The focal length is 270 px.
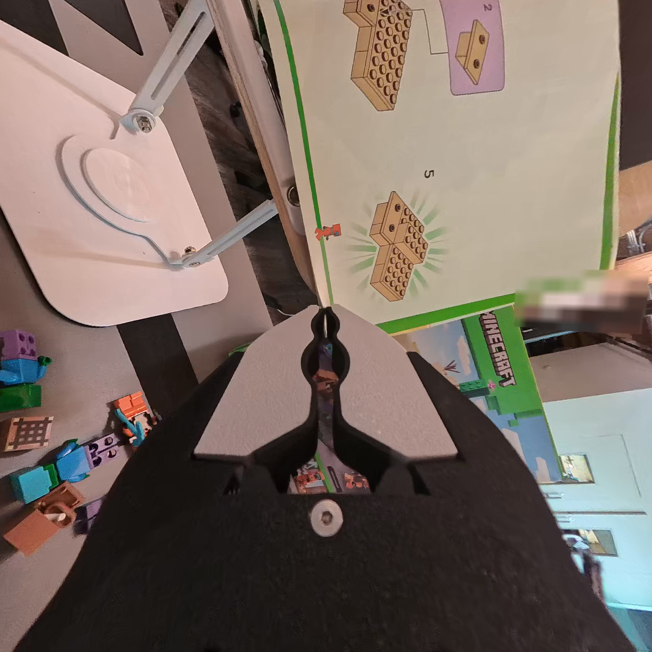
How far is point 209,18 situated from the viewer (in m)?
0.20

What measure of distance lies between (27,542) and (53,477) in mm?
28

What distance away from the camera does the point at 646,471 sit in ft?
11.37

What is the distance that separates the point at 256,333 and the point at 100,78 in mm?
281

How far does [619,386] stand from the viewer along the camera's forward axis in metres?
3.59

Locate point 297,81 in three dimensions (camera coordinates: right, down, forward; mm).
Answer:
(-11, -98, 110)

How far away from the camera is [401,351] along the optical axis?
3.76 inches

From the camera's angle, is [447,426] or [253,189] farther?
[253,189]

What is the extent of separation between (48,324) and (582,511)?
19.275 feet

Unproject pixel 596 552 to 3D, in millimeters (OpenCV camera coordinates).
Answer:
(3822, 3192, 3856)

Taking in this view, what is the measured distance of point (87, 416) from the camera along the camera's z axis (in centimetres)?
17.9

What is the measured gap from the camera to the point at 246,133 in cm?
197.6

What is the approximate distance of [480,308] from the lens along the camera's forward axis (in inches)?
6.50

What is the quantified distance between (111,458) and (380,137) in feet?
0.78

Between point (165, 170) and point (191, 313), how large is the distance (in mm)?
155

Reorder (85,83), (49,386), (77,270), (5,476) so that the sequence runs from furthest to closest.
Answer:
(85,83)
(77,270)
(49,386)
(5,476)

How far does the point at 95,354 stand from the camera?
0.19 meters

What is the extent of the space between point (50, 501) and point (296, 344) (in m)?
0.17

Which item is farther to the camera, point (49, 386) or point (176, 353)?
point (176, 353)

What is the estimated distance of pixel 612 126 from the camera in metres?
0.15

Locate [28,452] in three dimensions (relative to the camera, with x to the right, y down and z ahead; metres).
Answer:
(-0.163, 0.069, 0.151)

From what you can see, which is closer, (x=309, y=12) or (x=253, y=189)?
(x=309, y=12)

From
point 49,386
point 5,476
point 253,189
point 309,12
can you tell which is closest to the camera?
point 309,12
